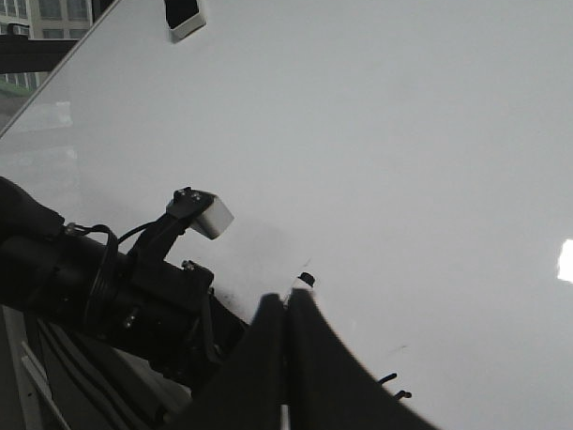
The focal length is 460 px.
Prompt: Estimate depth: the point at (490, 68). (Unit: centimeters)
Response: 42.1 cm

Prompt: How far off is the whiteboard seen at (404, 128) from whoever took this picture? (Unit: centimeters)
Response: 43.4 cm

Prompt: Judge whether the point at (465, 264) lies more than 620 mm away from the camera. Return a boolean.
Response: False

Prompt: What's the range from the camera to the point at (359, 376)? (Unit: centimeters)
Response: 7.7 cm

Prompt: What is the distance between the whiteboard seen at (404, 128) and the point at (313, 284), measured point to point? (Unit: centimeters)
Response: 17.1 cm

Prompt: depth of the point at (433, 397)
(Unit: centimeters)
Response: 31.6 cm

